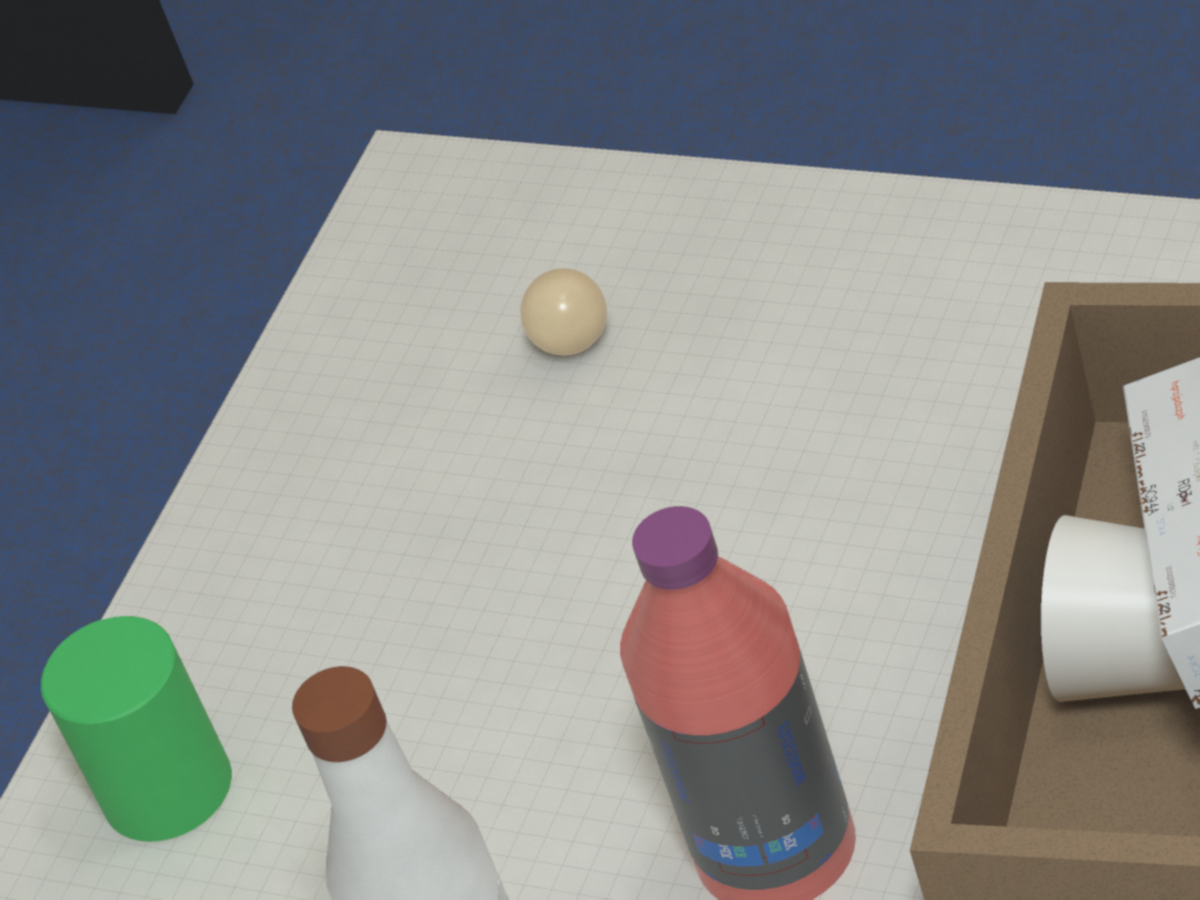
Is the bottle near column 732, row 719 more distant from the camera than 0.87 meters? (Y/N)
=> Y
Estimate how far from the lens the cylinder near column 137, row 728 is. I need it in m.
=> 1.64
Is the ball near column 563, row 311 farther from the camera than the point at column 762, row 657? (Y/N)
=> Y
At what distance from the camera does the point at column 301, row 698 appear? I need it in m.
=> 1.41
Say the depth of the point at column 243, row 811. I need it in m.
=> 1.69
